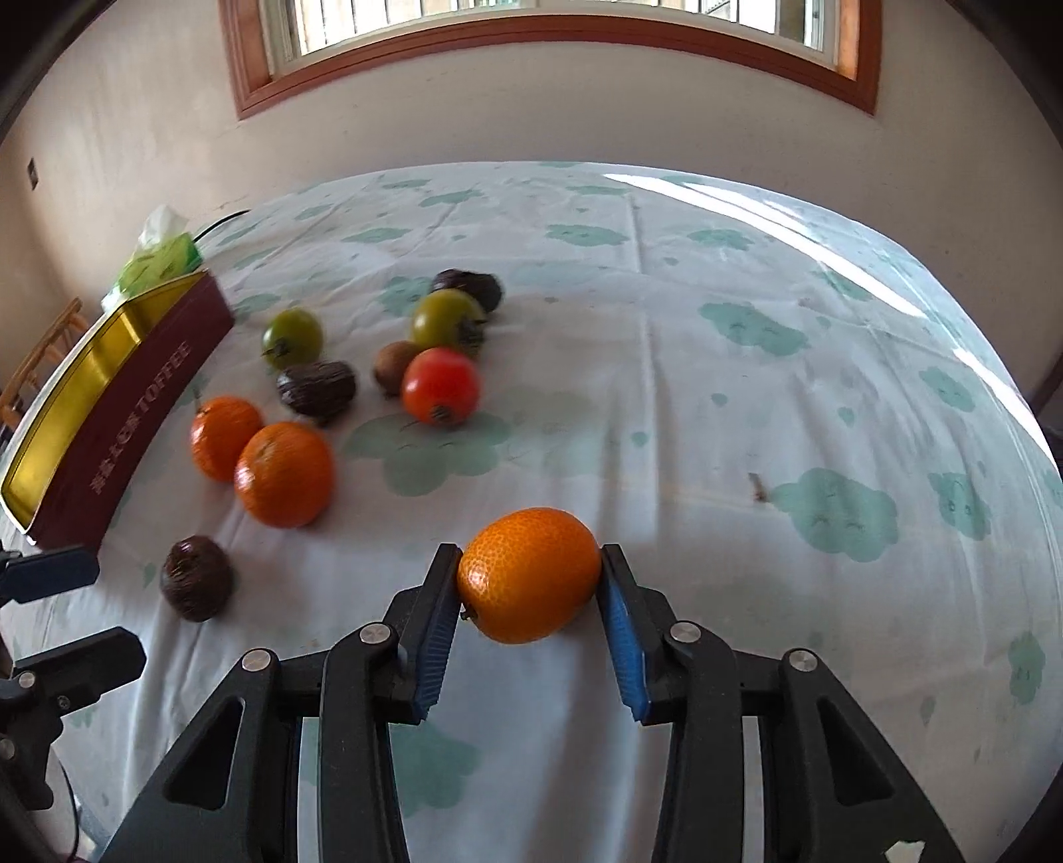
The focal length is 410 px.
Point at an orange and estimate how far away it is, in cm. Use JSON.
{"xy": [529, 570], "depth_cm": 9.6}
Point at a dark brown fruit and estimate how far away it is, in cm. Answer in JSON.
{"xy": [392, 360], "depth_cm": 17.1}
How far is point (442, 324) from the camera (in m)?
0.171
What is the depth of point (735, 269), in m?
0.253
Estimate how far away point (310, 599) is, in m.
0.125
